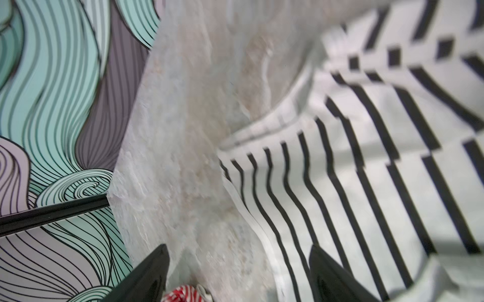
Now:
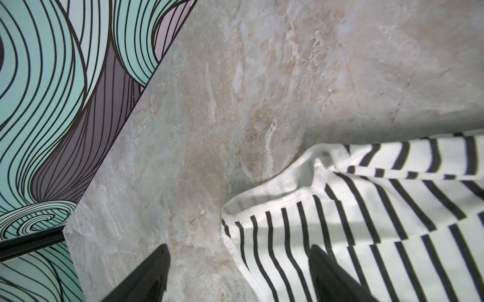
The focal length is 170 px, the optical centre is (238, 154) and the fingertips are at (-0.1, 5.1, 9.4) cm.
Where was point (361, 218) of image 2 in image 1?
[376, 136]
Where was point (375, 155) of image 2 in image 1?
[386, 27]
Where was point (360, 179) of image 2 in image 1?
[372, 83]
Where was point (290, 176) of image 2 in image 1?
[289, 104]
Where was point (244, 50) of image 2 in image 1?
out of view
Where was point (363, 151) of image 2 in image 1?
[364, 22]
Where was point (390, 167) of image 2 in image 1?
[408, 38]
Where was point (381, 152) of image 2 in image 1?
[394, 19]
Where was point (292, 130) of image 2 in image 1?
[290, 48]
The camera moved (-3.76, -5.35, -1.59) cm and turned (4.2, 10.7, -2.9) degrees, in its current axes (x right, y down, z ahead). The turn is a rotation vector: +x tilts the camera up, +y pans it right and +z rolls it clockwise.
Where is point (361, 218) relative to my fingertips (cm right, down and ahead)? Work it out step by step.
In image 1: (376, 136)
Lens distortion: small, but non-square pixels can throw off triangulation
Depth by eye ≈ 15.7 cm
Right of the camera ≈ 11.4 cm
Down from the camera ≈ 5.5 cm
Offset = (right, down, depth) - fingertips = (11.4, 5.5, 15.7) - (-0.1, 5.1, 9.4) = (11.5, 0.4, 6.3) cm
Is that point where the fingertips would close? no
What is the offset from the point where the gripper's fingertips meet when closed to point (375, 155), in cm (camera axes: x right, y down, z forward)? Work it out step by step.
In image 1: (386, 27)
Lens distortion: small
Corrected for the turn = (386, 27) rotated by (-4.2, -10.7, 2.9) degrees = (337, 65)
Shift in y = 65 - 155 = -90 px
Pixels from centre = 65 - 154 = -89 px
Depth = (focal length × move down - pixels from centre × move ahead) / shift = (170 × (-5.35) - (-89) × (-1.59)) / (-90) = (-909.5 - 141.51) / (-90) = -1051.01 / (-90) = 11.7 cm
Right of the camera = (x - centre x) × depth / focal length = (375 - 238) × 11.7 / 170 = 9.4 cm
Down from the camera = (y - centre y) × depth / focal length = (155 - 154) × 11.7 / 170 = 0.1 cm
Offset = (right, down, depth) - fingertips = (9.4, 0.1, 11.7) - (-0.1, 5.1, 9.4) = (9.5, -5.0, 2.3) cm
Is that point where the fingertips would close? no
